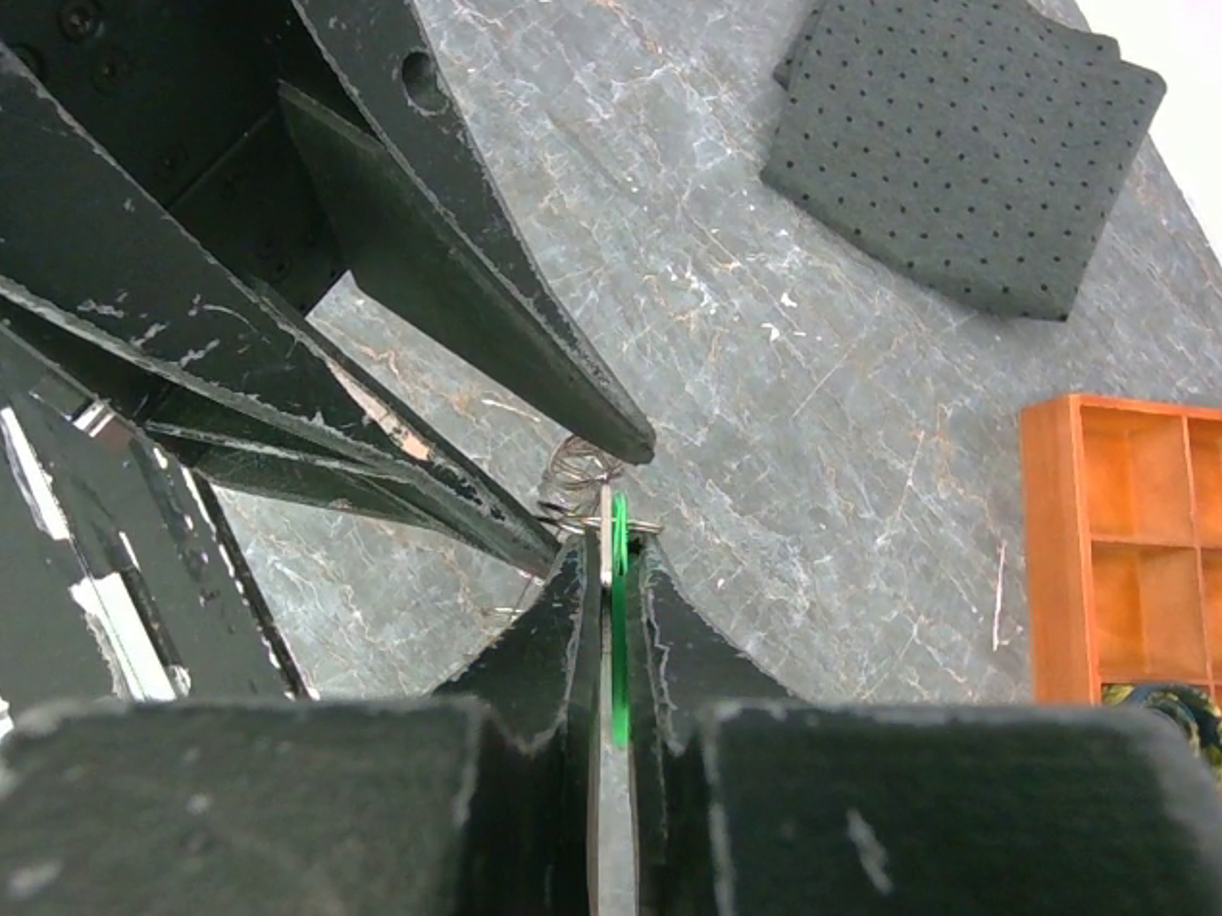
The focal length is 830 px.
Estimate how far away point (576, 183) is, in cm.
50.6
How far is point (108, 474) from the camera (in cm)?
41.3
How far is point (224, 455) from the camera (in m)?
0.16
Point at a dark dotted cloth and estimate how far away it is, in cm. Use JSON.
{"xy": [967, 116], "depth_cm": 55.3}
